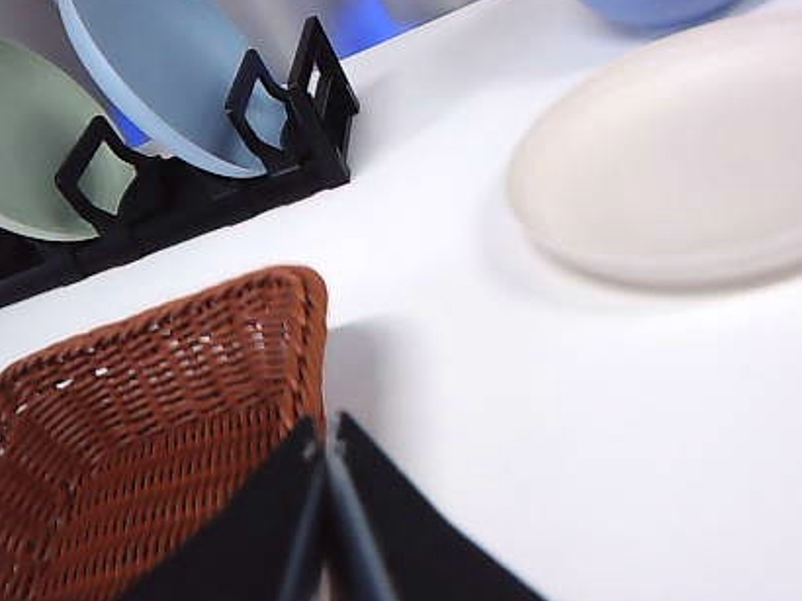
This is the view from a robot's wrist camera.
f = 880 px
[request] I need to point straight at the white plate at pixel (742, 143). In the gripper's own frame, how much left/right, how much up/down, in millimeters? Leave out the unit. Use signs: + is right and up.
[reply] (204, -28)
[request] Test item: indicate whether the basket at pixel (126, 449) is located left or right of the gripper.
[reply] left
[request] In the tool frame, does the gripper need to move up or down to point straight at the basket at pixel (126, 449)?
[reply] down
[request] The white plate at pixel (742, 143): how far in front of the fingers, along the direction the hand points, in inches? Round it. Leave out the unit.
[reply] 12
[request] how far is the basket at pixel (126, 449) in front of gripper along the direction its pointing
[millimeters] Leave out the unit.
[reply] 268
